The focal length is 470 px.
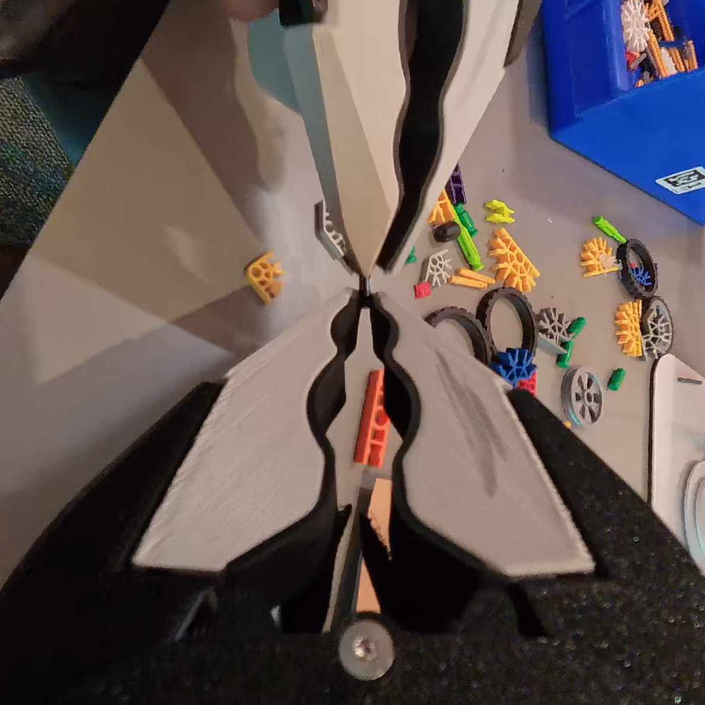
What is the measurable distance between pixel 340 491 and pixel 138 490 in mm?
113

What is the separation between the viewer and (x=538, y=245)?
276 mm

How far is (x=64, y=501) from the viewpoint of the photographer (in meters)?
0.131

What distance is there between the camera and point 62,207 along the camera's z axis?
0.138 meters

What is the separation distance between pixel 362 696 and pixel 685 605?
0.139 feet

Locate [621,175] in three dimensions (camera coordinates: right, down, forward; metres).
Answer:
(0.200, -0.132, 0.341)

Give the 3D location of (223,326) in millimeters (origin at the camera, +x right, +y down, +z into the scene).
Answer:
(-43, -9, 161)

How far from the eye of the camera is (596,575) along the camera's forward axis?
63mm

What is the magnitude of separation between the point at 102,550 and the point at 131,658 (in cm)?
1.7

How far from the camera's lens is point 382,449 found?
0.612 feet

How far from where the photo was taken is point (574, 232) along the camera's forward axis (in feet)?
0.988

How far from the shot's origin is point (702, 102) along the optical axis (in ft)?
0.798

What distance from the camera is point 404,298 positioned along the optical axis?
210 mm

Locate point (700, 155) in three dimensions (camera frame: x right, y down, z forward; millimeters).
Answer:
(232, -132, 303)

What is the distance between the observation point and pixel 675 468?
340 mm
